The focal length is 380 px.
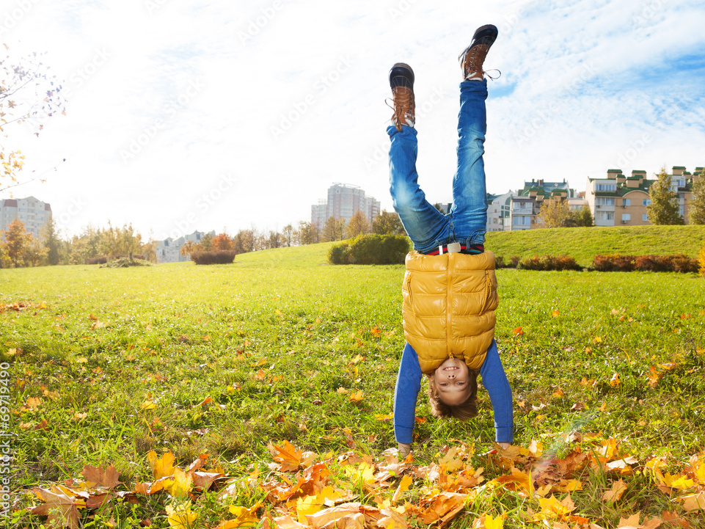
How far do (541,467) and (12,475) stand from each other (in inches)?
126

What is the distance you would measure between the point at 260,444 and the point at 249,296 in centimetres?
688

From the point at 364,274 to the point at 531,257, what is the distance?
27.6ft

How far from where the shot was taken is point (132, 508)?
1.96 meters

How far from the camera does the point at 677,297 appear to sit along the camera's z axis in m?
7.34

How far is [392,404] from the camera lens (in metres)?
3.43

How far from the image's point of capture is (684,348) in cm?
425

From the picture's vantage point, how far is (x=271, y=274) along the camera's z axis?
15.3m

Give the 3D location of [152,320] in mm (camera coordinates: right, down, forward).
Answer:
(-3485, 984, 6603)

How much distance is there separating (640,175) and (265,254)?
53.8m

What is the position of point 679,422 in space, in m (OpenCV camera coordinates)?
(2.52, 1.22, 2.89)

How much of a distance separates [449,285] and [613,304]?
606cm

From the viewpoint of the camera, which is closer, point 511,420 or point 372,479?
point 372,479

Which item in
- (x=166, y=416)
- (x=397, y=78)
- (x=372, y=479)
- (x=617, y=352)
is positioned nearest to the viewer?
(x=372, y=479)

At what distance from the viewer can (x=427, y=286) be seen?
239cm

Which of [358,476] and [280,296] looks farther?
[280,296]

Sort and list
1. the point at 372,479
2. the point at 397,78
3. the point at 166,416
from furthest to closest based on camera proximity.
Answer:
the point at 166,416, the point at 397,78, the point at 372,479

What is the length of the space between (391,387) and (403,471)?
4.82ft

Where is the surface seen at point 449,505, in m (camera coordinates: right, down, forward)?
(0.48, 1.18, 1.86)

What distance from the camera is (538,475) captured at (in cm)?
212

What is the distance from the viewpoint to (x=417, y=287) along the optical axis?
242 cm

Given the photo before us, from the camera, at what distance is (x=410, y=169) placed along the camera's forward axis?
2437 millimetres

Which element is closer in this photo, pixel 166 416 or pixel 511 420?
pixel 511 420
